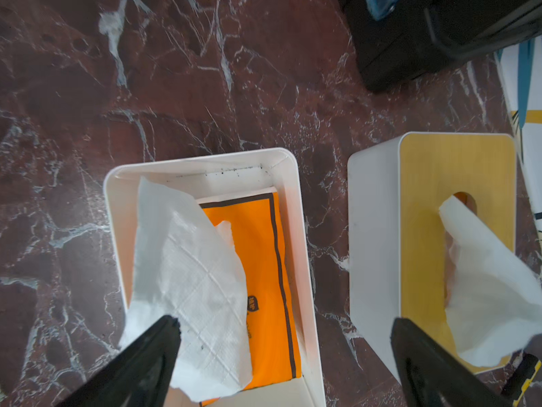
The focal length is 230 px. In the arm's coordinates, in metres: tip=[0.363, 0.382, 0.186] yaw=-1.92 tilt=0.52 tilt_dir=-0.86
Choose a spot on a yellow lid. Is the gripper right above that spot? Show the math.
Yellow lid: at (456, 169)
Spot straight below the gripper: (254, 268)
Error right in the picture ≈ 0.177 m
Error up in the picture ≈ 0.076 m
Picture right, in the arm's axes = (cos(yaw), sin(yaw)) = (cos(-1.92), sin(-1.92)) = (-0.342, -0.940)
Picture up, in the arm's axes = (-sin(yaw), cos(yaw)) = (0.940, -0.342)
Move = error right * picture right + error up * picture up = 0.177 * (-0.342, -0.940) + 0.076 * (0.940, -0.342) = (0.011, -0.192) m
New position = tip + move = (0.363, 0.382) + (0.011, -0.192) = (0.374, 0.190) m
Distance to move = sqrt(0.011^2 + (-0.192)^2) = 0.192 m
Lined up (within 0.02 m)? 0.192 >= 0.02, so no
